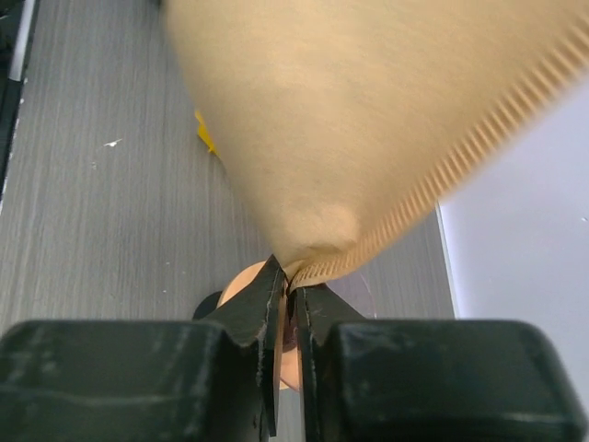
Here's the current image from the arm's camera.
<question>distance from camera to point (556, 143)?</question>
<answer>Approx. 58.4 cm</answer>
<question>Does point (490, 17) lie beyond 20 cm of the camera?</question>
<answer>No</answer>
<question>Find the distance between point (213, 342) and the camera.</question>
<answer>Approx. 4.0 cm</answer>
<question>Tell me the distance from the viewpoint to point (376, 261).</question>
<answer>Approx. 61.9 cm</answer>
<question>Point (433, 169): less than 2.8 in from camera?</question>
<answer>No</answer>
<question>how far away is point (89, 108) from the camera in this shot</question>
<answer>Approx. 45.1 cm</answer>
